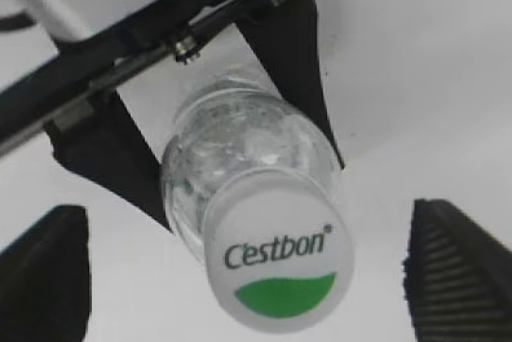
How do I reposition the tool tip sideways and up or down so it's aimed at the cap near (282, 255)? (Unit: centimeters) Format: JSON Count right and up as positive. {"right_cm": 0.6, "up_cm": -0.8}
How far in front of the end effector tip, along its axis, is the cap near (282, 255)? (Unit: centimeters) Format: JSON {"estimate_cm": 0.9}
